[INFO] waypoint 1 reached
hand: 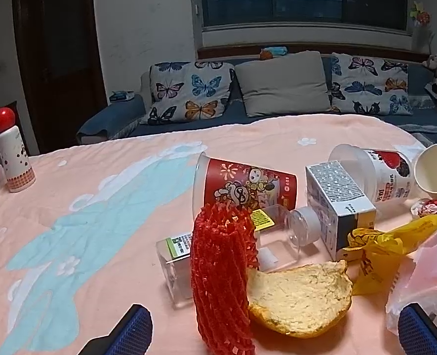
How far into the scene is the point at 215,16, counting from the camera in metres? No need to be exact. The depth is 2.7 m.
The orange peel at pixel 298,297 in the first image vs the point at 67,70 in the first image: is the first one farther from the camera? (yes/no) no
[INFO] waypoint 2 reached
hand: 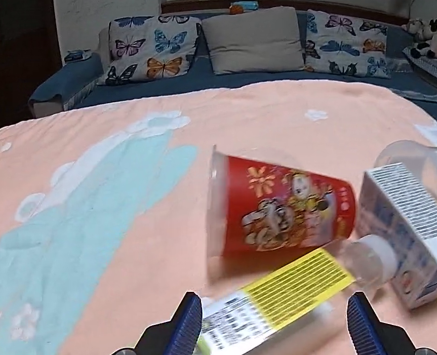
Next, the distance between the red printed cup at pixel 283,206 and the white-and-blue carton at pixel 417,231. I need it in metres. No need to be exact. It's about 0.1 m.
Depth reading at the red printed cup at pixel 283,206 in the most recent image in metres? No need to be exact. Maybe 0.2 m.
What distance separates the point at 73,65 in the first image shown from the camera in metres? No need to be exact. I'd say 2.3 m.
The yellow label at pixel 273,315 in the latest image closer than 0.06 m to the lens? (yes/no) no
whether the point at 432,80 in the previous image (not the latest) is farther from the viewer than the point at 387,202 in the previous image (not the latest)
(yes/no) yes
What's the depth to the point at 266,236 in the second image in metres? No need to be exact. It's 0.2 m away.
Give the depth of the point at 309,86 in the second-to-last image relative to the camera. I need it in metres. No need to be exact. It's 2.0 m away.
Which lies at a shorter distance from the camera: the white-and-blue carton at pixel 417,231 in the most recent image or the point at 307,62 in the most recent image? The white-and-blue carton at pixel 417,231 in the most recent image, by the look of it.
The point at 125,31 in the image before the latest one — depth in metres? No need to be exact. It's roughly 2.1 m from the lens.
